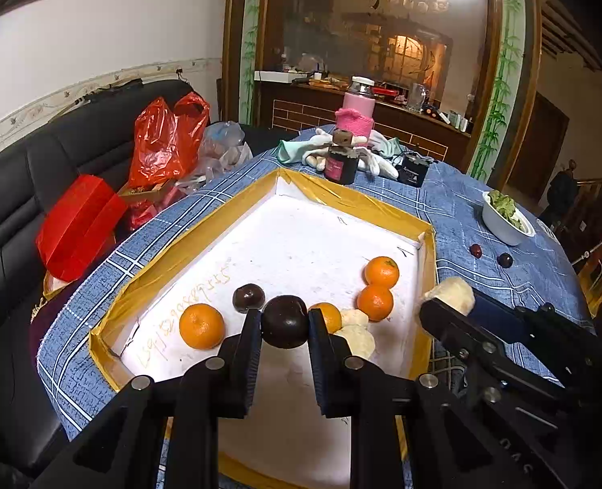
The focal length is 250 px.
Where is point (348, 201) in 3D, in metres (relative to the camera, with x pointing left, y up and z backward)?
(-0.064, 0.057, -0.326)

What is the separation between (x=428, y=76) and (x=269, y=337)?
1.490 meters

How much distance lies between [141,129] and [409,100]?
1.196m

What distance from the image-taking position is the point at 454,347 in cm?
9.3

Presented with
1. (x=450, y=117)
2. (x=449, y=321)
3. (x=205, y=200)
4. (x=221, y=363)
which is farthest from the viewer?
(x=450, y=117)

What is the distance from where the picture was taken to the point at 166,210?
28.6 centimetres

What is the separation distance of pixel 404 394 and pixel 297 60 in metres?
1.659

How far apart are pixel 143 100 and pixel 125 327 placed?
1.193 metres

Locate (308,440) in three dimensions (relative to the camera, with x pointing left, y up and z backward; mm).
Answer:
(-8, -135, -132)

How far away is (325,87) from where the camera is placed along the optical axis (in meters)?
1.078

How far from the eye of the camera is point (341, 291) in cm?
24.0

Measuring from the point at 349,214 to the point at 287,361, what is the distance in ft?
0.714

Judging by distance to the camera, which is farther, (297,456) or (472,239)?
(472,239)

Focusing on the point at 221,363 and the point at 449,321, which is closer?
the point at 221,363

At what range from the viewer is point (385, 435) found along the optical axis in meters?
0.047

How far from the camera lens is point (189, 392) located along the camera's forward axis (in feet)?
0.193

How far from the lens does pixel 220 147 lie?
966 mm

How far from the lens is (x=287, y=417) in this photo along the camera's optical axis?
0.144 meters

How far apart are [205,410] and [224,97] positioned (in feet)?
5.723

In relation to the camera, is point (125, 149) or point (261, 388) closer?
point (261, 388)

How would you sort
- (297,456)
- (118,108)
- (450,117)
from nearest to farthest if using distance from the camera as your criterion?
(297,456)
(118,108)
(450,117)

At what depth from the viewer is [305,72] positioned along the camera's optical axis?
1195 millimetres

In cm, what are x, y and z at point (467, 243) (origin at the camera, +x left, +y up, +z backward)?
(-27.6, 0.4, -34.4)
